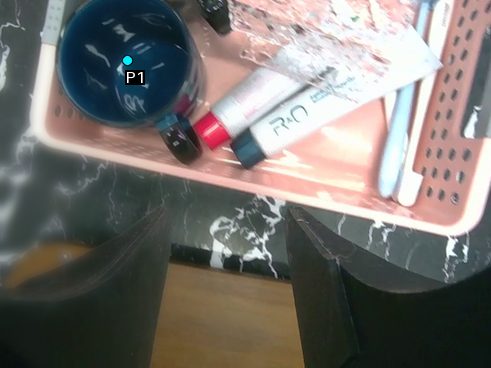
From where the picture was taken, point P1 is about 12 inches away.
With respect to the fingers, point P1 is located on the left.
